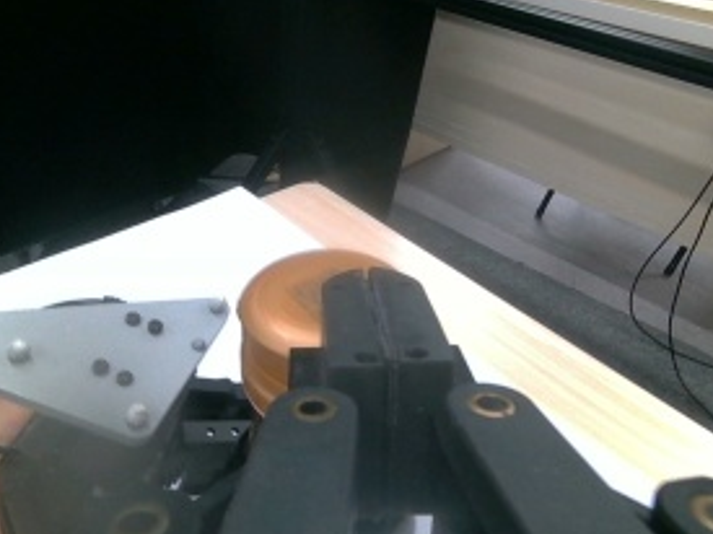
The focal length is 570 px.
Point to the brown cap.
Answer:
(286, 314)

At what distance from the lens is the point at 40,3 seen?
0.72m

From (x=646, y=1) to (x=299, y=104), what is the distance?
0.67 meters

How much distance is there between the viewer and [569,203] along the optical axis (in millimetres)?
1971

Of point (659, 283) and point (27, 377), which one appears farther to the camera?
point (659, 283)

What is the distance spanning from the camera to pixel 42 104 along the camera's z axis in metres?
0.80

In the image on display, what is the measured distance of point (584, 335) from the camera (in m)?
1.51

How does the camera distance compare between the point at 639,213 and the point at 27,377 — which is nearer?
the point at 27,377

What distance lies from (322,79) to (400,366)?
44.49 inches

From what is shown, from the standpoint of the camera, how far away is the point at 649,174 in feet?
4.54

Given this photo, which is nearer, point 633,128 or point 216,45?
point 216,45

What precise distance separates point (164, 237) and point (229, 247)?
6.6 centimetres

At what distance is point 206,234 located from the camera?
1.783 feet

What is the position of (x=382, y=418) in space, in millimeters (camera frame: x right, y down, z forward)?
(4, 22, 81)

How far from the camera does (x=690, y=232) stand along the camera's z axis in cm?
138.3

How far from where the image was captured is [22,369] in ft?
0.43

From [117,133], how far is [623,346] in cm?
130.1

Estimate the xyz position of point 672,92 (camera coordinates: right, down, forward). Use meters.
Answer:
(0.683, -0.379, 1.279)
